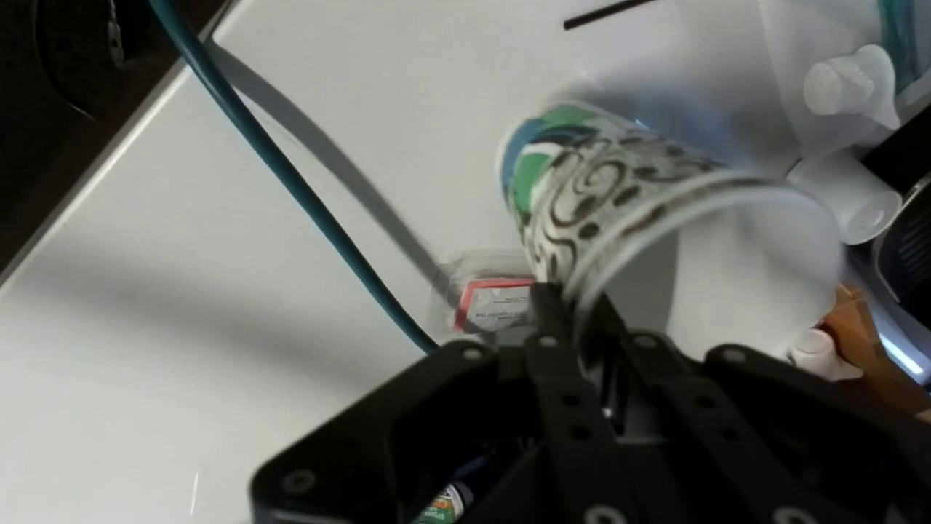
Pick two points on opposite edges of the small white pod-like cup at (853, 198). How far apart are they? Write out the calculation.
Physical size ≈ 5.4 cm
Edge pixels: (819, 160), (883, 231)
Size in pixels = √((883 − 819)² + (231 − 160)²) = 96 px
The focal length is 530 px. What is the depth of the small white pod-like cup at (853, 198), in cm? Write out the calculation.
Distance from the camera = focal length × physical size ÷ size in pixels = 530 × 5.4 ÷ 96 = 29.8 cm
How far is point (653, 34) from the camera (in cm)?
24.8
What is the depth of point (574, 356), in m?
0.122
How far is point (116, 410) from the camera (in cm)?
31.9
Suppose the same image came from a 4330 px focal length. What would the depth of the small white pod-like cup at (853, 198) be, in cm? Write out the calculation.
Distance from the camera = focal length × physical size ÷ size in pixels = 4330 × 5.4 ÷ 96 = 243.6 cm
